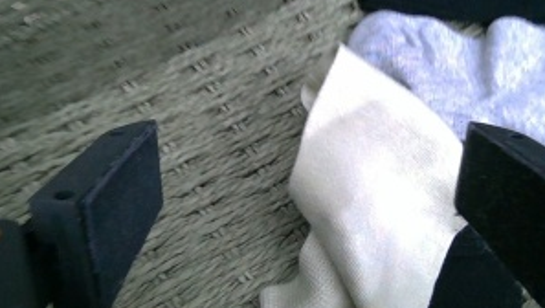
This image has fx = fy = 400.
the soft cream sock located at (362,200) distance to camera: 0.134 m
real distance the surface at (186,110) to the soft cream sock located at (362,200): 0.081 m
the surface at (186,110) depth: 0.167 m
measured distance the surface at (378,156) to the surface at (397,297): 0.050 m
